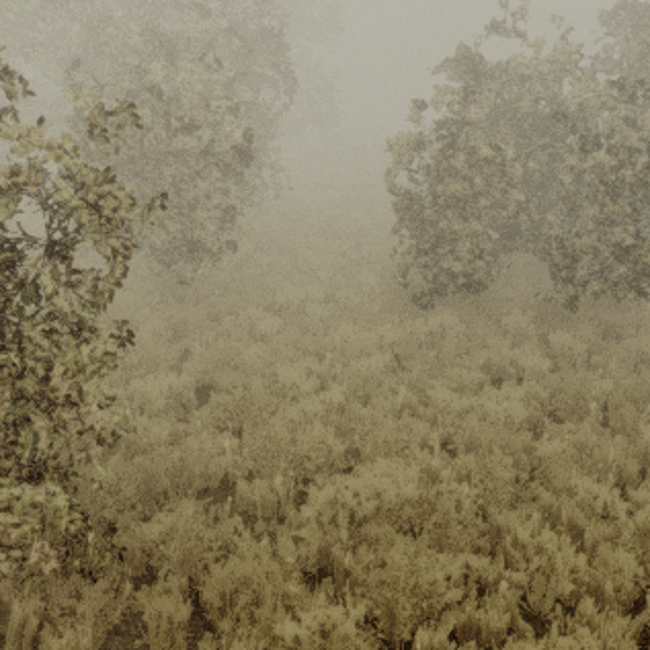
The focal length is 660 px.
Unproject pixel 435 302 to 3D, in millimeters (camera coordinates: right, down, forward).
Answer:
(2126, -487, 12391)

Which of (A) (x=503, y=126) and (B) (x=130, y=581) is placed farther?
(A) (x=503, y=126)

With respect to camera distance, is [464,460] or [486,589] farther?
[464,460]

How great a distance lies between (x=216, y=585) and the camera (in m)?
5.38

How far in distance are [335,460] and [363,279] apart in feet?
21.4

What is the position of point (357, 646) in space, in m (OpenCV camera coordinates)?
(0.25, 2.22, 5.02)

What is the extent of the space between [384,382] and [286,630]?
15.8ft

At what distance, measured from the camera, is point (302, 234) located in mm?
16929

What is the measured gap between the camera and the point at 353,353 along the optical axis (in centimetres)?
971

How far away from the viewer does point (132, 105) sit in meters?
4.84

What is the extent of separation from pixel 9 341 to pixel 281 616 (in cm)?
270

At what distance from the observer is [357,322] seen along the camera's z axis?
11006 mm

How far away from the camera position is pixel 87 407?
4622 mm

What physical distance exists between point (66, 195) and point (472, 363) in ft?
21.4

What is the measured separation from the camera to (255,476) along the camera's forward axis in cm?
728

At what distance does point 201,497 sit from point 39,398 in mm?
2739

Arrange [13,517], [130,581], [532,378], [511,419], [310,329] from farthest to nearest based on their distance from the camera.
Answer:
[310,329] > [532,378] > [511,419] > [130,581] > [13,517]

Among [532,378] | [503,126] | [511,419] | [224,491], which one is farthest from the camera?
[503,126]

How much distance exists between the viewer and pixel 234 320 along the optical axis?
1081 centimetres

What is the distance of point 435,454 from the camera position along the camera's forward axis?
733 cm

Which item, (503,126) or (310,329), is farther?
(503,126)

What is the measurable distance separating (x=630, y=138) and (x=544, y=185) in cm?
366

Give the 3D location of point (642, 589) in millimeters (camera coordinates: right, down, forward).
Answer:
(2763, 2234, 5908)
